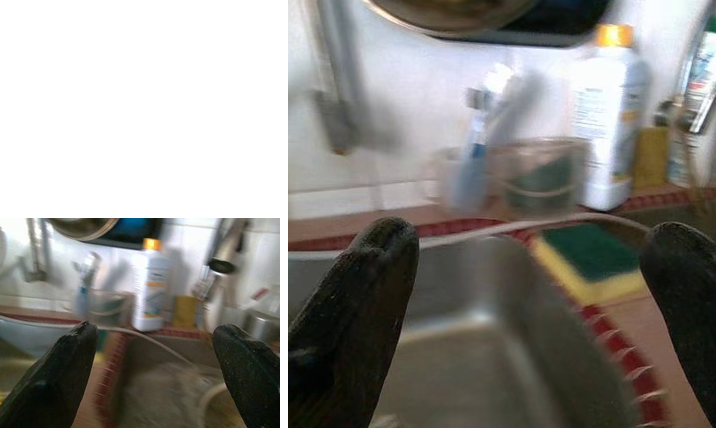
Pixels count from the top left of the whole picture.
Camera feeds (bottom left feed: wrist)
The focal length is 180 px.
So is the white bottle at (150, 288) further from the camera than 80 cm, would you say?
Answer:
No.
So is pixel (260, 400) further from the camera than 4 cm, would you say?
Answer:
Yes.
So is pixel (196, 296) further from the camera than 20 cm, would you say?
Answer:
Yes.
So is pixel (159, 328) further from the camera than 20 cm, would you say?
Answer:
Yes.
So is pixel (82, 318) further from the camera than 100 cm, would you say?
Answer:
No.
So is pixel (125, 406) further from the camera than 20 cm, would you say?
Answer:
Yes.
